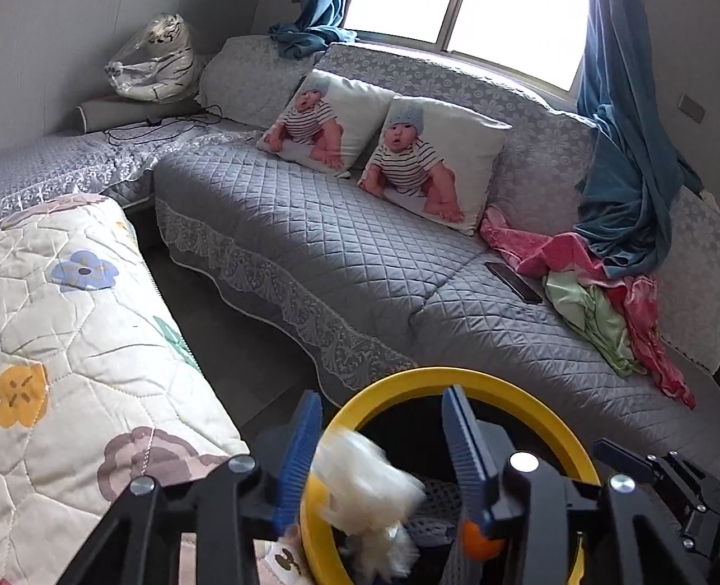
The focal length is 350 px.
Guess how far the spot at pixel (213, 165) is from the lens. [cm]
89.4 centimetres

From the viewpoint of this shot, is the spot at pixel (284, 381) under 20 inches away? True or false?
false

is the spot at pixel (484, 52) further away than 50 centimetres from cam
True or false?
true

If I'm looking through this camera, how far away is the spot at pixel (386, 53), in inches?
44.0 inches

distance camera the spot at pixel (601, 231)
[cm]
72.4 centimetres

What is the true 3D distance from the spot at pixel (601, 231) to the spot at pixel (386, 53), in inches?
40.1 inches

